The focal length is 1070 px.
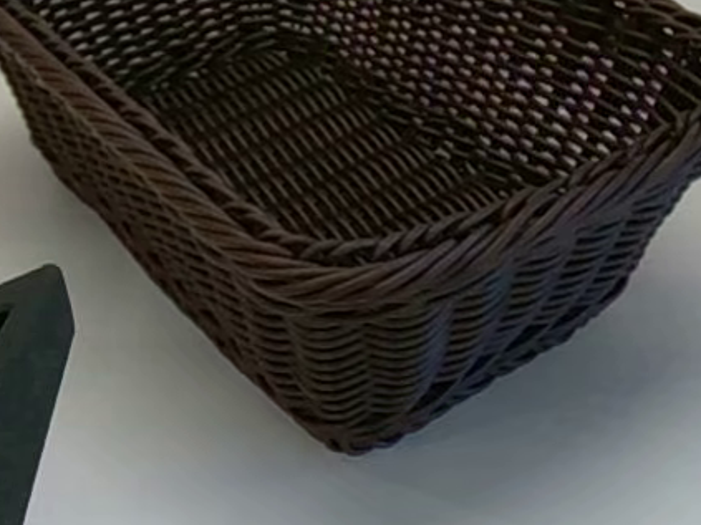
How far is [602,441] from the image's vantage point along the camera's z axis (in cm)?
32.4

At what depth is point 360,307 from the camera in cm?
26.5

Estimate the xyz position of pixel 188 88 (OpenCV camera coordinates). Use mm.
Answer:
(-73, -77, 489)

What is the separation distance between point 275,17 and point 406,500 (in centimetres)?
27.6

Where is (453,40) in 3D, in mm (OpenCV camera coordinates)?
(41, -88, 434)

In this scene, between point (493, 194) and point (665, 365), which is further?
point (493, 194)

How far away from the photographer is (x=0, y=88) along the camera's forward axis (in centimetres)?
51.5

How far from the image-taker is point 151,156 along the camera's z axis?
0.31 meters

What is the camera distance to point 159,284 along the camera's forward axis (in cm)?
38.7

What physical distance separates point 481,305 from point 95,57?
25.0 cm

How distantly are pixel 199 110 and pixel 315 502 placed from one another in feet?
0.73

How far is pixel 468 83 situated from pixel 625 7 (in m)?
0.08

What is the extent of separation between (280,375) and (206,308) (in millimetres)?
47

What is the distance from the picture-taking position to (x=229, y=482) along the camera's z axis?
1.049ft

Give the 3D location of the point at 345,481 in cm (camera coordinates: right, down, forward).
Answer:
(-0.1, 6.6, 31.8)

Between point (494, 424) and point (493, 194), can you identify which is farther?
point (493, 194)

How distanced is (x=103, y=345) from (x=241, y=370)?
51 mm

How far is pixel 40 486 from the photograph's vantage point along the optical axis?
0.32m

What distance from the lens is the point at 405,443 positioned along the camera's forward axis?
1.077ft

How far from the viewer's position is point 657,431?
32.7cm
